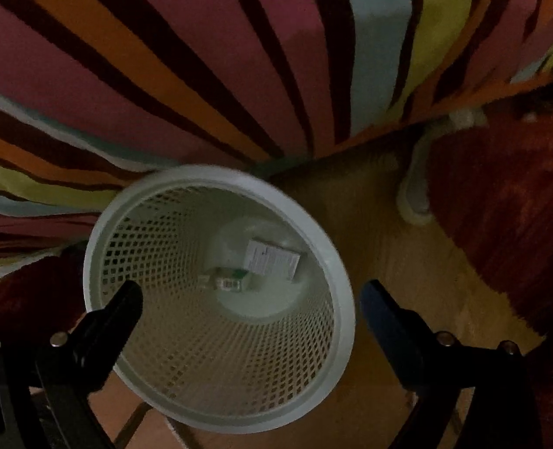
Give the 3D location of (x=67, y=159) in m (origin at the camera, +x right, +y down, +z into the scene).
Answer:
(-0.123, -0.037, 0.120)

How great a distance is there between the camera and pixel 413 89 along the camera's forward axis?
16.8cm

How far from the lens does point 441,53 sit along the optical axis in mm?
122

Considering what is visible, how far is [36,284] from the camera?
248mm

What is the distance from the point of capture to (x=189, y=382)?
242 millimetres

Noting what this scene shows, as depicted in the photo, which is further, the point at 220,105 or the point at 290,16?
the point at 220,105

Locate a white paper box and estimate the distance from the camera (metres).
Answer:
(272, 260), 0.397 metres

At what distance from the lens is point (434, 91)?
179 mm

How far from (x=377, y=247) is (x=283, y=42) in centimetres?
36.3

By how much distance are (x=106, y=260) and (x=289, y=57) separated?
0.776 ft

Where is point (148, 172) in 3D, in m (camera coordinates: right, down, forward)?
(-0.095, -0.038, 0.181)

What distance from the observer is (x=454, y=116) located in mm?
282

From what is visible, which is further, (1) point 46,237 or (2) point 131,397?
(2) point 131,397

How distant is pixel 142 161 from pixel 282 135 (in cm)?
10.5

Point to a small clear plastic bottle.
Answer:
(228, 282)

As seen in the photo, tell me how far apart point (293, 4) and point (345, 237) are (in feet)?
1.193

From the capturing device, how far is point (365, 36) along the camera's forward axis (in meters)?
0.102

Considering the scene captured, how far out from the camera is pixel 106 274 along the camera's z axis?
0.220 m

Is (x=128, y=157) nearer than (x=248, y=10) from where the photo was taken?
No

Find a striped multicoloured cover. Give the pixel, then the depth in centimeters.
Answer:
(161, 52), 8.1 centimeters
